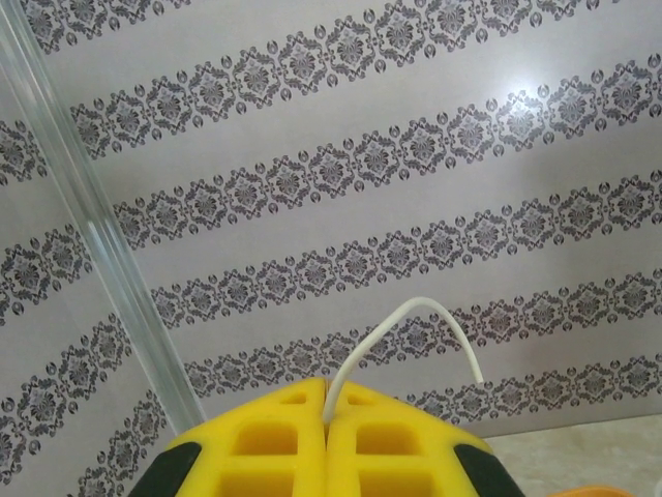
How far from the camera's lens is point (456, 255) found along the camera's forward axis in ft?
1.823

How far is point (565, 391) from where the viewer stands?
609 millimetres

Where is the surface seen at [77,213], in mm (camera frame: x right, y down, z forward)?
(-328, -51, 536)

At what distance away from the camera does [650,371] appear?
1.915 ft

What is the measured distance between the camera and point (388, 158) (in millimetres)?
521

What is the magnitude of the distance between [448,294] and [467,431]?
0.245 metres

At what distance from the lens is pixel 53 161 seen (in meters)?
0.517

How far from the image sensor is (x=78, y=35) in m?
0.498

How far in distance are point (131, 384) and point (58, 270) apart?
195mm

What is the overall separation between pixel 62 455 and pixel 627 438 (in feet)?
2.436

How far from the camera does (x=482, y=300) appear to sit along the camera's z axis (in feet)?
1.884

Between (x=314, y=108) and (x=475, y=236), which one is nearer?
(x=314, y=108)

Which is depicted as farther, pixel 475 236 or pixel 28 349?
pixel 475 236

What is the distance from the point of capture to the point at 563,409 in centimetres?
61.9

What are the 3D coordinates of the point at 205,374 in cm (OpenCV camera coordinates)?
(-19.2, 19.8, 65.6)

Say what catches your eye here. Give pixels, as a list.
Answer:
- white cable (414, 305)

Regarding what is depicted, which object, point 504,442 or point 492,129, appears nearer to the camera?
point 492,129

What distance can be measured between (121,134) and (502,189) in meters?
0.503
